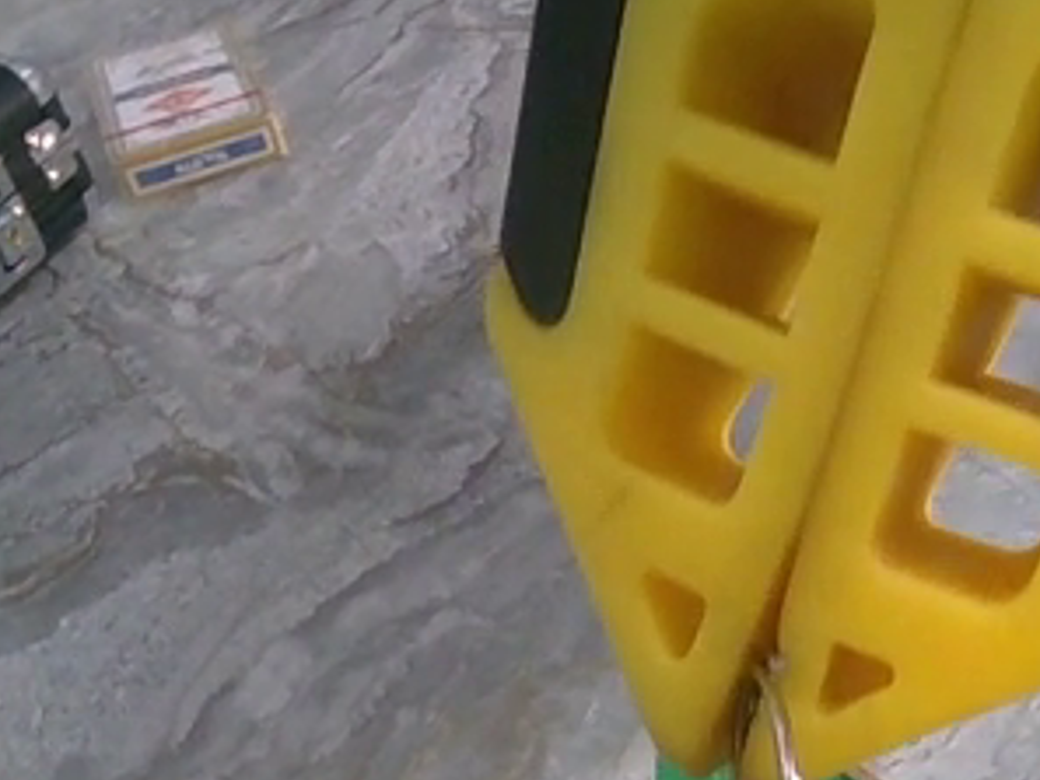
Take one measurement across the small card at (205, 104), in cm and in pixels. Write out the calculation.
Real span ≈ 5.5 cm
Edge pixels: (110, 132), (258, 89)
Span in the image = √((258 - 110)² + (132 - 89)²) = 154 px
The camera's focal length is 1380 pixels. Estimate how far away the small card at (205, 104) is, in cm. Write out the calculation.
Depth = focal length · real span / span in the image = 1380 · 5.5 / 154 = 49.3 cm
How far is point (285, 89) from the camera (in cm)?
54.6
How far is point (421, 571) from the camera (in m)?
0.358
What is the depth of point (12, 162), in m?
0.442
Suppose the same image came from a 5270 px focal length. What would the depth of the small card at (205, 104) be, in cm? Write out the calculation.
Depth = focal length · real span / span in the image = 5270 · 5.5 / 154 = 188.2 cm
